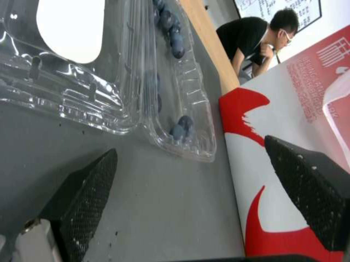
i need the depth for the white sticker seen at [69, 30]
It's roughly 9.5 cm from the lens.

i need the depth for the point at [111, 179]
It's roughly 10.6 cm from the lens.

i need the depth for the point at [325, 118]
It's roughly 25.5 cm from the lens.

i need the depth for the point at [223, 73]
It's roughly 53.8 cm from the lens.

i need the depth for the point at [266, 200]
It's roughly 28.0 cm from the lens.

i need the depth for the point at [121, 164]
It's roughly 12.8 cm from the lens.

